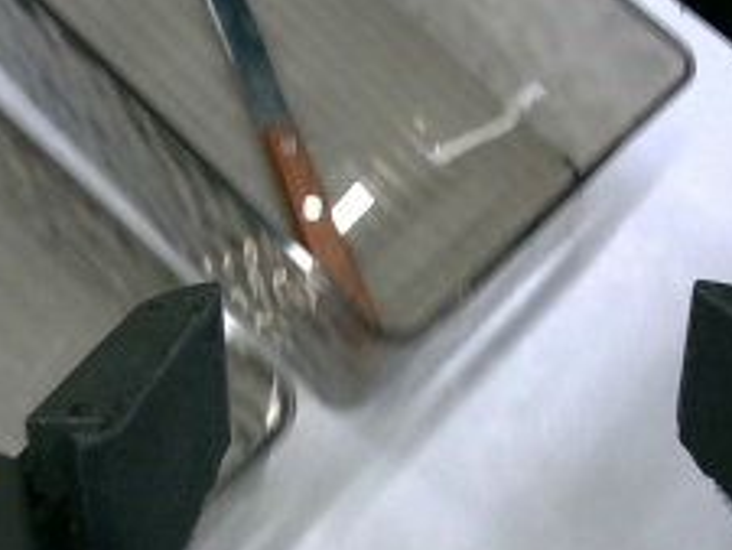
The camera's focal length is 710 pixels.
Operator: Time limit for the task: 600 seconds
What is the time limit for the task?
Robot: 600 seconds
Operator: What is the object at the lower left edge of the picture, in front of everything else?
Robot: It is a black gripper finger, most likely part of the robot or hand-held gripper carrying the camera.
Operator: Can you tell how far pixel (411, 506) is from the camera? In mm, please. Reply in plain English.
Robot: Pixel (411, 506) appears at a camera distance of 229 mm.
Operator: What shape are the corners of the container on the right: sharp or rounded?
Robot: The container's corners are rounded.
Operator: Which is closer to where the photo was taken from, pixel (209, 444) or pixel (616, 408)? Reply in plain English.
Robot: Of pixel (209, 444) and pixel (616, 408), the camera is closer to pixel (209, 444).
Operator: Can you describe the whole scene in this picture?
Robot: A camera looks down on smoky, see-through containers set on a white surface, with a utensil that has a reddish-brown handle lying in one of them. Black gripper fingers show at the left and right edges, and the picture is somewhat blurry with bright reflections.
